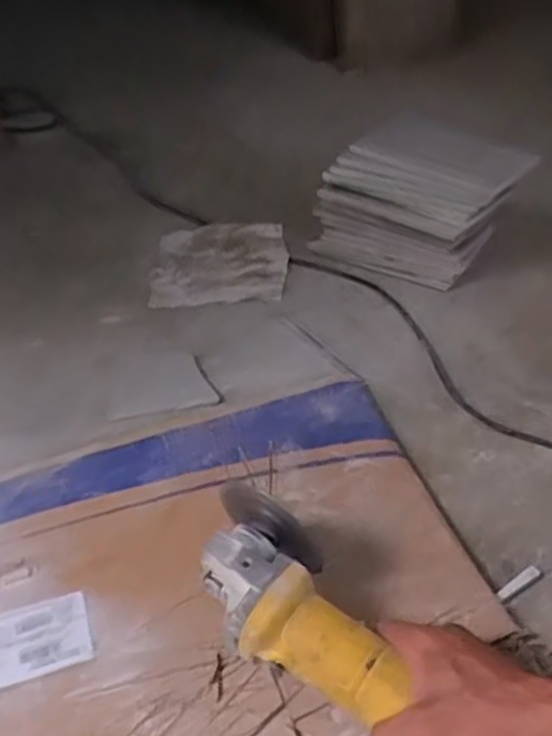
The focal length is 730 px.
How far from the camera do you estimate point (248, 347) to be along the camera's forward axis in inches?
34.54

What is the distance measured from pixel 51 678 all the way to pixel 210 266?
56.6cm

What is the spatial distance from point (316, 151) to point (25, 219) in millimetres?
478

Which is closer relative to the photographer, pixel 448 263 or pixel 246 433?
pixel 246 433

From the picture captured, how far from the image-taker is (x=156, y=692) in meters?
0.549

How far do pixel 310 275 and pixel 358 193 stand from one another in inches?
4.70

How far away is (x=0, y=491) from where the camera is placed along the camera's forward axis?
700 mm

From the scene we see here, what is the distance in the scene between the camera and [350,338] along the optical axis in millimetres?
876

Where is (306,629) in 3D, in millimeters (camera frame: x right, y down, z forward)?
(21, 182, 501)

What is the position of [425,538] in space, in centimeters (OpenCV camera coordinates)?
(13.2, 15.0, 63.4)

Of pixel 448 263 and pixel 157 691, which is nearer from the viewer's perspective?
pixel 157 691

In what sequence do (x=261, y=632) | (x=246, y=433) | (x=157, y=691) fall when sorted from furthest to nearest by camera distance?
1. (x=246, y=433)
2. (x=157, y=691)
3. (x=261, y=632)

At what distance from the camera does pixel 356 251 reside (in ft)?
3.190

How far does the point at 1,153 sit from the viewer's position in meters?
1.254

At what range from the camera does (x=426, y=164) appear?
2.744ft

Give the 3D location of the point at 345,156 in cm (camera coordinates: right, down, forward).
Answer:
(8.5, -25.4, 89.9)

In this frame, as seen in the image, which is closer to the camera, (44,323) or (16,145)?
(44,323)

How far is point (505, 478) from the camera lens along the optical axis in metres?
0.701

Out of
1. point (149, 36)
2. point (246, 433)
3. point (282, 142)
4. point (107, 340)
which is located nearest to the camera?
point (246, 433)

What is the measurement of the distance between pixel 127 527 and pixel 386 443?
26.0cm

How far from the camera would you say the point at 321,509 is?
0.672 m

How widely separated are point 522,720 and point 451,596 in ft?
0.555

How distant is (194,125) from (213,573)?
1.041m
